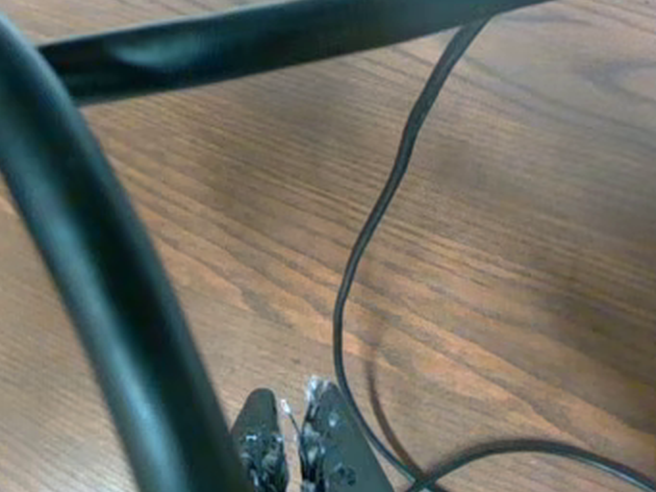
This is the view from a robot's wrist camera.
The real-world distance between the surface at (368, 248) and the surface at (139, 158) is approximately 17.0 cm.
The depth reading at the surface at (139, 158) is 42.2 cm.
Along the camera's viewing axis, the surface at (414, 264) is 38.9 cm out.
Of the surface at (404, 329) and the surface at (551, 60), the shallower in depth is the surface at (404, 329).
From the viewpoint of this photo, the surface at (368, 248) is 39.4 cm away.
